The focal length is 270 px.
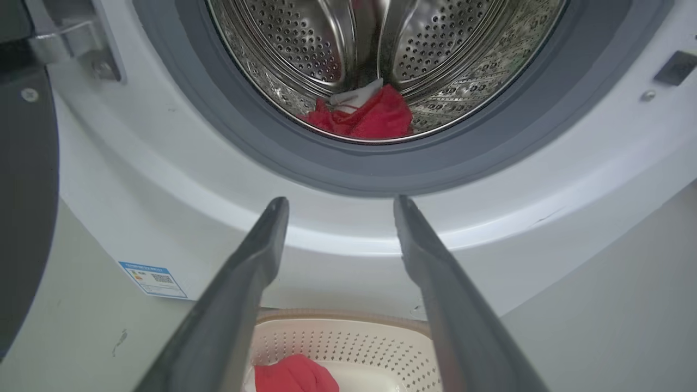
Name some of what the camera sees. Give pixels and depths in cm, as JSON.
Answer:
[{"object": "drum clothes", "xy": [371, 114], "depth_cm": 42.4}]

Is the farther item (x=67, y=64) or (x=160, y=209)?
(x=160, y=209)

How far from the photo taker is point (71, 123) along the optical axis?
208 mm

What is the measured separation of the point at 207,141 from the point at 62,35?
114 mm

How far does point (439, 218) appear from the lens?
12.03 inches

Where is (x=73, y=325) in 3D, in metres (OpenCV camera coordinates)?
(-0.455, 0.227, 0.426)

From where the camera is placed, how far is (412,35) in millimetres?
521

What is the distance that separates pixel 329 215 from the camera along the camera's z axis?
1.013ft

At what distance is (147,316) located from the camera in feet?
1.48

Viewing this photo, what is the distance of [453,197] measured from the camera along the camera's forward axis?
0.926 ft

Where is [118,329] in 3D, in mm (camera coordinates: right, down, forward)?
(-377, 232, 432)

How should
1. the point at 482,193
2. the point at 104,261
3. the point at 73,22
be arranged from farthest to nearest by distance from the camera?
the point at 104,261 → the point at 482,193 → the point at 73,22

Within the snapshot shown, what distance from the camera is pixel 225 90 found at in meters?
0.22

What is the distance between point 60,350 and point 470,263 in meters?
0.63

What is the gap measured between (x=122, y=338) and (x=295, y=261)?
1.144 ft

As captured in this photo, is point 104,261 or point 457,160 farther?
point 104,261

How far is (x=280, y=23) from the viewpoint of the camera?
524 millimetres

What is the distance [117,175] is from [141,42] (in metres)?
0.13
